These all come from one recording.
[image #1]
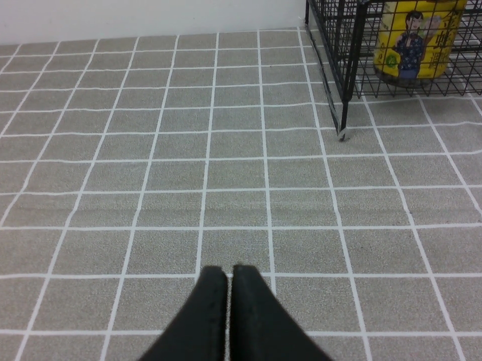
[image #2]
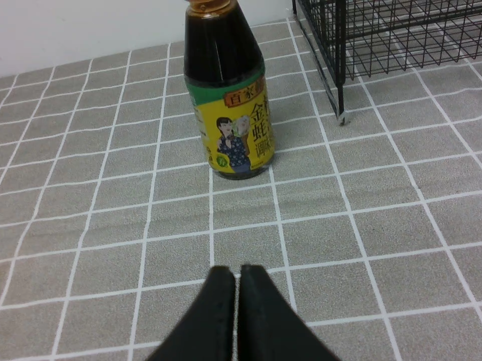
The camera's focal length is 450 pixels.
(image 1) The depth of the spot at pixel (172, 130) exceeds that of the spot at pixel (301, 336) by 12.7 inches.
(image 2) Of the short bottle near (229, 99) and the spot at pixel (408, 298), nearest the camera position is the spot at pixel (408, 298).
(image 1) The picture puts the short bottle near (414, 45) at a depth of 15.9 inches.
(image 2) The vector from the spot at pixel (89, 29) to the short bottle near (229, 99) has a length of 12.5 inches.
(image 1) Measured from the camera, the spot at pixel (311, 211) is 12.8 inches away.
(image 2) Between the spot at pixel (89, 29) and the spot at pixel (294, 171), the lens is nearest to the spot at pixel (294, 171).
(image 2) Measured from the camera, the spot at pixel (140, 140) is 16.2 inches away.
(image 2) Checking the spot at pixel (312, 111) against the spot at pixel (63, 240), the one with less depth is the spot at pixel (63, 240).
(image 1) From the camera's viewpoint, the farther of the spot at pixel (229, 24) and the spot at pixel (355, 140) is the spot at pixel (229, 24).
